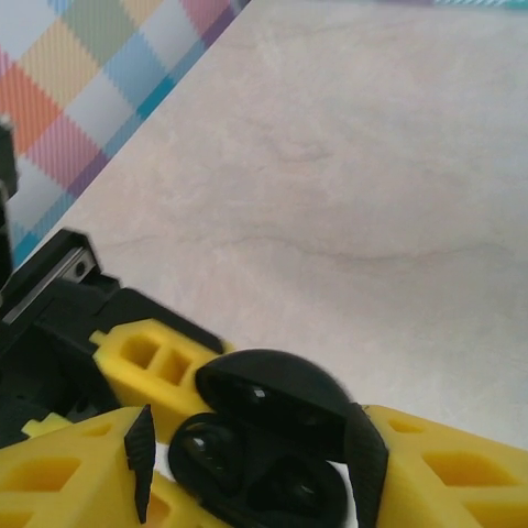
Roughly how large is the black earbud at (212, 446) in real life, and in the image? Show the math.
Actual span ≈ 1.8 cm
Endpoints: (192, 425), (243, 477)
Span in pixels = √((243 − 192)² + (477 − 425)²) = 73 px
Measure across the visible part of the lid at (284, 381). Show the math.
Actual span ≈ 2.2 cm
Endpoints: (264, 429), (296, 355)
Span in pixels = √((296 − 264)² + (429 − 355)²) = 81 px
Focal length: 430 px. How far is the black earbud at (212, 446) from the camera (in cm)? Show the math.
Depth = focal length × actual span / span in pixels = 430 × 1.8 / 73 = 10.6 cm
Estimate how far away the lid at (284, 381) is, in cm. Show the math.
Depth = focal length × actual span / span in pixels = 430 × 2.2 / 81 = 11.7 cm
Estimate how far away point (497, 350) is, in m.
0.33
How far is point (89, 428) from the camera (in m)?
0.08
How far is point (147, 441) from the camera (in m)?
0.09
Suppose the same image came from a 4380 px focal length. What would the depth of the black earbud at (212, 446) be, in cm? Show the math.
Depth = focal length × actual span / span in pixels = 4380 × 1.8 / 73 = 108.0 cm
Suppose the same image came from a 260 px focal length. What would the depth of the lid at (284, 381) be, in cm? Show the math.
Depth = focal length × actual span / span in pixels = 260 × 2.2 / 81 = 7.1 cm
